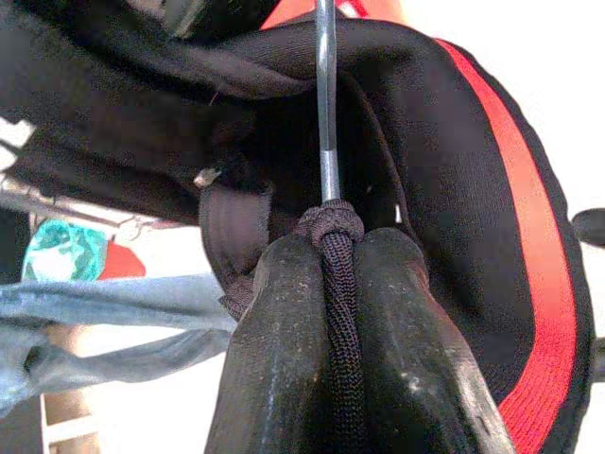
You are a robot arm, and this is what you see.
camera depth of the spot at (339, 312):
7 cm.
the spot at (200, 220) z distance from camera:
15 cm.
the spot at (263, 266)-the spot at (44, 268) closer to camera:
The spot at (263, 266).
